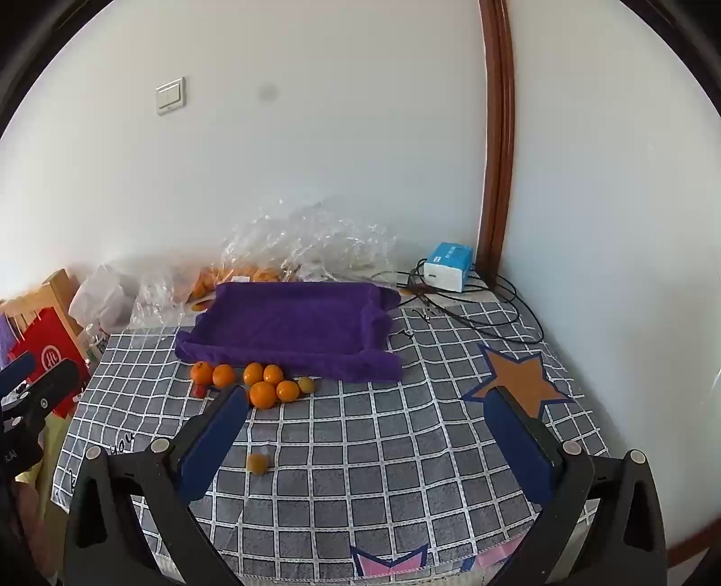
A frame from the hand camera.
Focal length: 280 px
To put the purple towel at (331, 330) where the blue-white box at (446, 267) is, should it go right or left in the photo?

right

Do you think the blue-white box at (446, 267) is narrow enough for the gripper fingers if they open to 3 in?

No.

